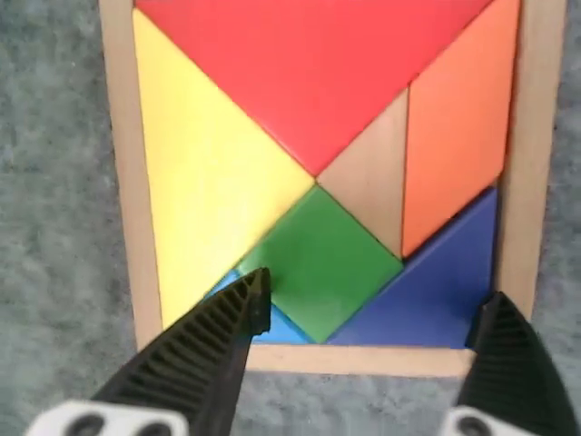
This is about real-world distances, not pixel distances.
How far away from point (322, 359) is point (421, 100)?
0.088 metres

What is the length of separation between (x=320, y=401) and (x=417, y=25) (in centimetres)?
12.6

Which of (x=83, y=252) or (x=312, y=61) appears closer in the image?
(x=312, y=61)

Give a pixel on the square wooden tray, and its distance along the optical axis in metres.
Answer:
(134, 182), 0.137 metres

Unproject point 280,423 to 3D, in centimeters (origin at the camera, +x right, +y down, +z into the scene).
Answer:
(-0.2, 7.8, 15.3)

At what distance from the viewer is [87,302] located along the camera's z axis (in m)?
0.154

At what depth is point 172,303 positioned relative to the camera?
0.475 feet

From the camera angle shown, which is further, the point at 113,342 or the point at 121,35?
the point at 113,342

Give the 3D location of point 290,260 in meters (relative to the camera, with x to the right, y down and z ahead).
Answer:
(0.001, 0.015, 0.133)

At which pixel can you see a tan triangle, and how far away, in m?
[368,182], 0.125 m

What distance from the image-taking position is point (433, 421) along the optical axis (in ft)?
0.471

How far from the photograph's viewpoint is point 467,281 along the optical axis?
12.5 centimetres

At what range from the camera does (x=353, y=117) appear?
121 mm

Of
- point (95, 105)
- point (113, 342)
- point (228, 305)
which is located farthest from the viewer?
point (113, 342)

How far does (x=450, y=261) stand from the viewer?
0.125 m

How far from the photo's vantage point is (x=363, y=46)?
0.383ft

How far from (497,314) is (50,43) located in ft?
0.512

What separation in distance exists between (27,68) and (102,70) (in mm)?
28

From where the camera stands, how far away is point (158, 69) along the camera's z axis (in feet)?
0.413
